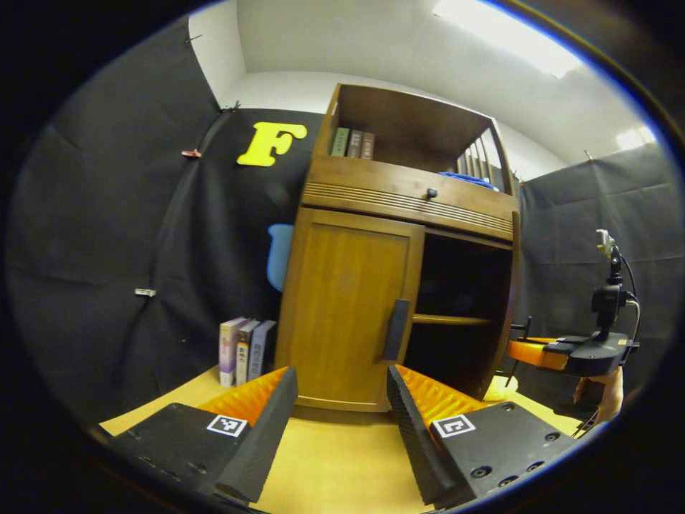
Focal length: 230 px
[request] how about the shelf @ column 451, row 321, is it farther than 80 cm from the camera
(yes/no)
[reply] no
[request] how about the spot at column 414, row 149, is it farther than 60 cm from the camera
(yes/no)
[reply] yes
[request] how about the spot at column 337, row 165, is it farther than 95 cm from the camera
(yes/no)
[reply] no
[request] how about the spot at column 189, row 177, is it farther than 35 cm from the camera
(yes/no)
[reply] yes
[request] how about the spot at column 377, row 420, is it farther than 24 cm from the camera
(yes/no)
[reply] yes
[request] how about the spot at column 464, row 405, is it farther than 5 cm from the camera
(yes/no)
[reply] yes
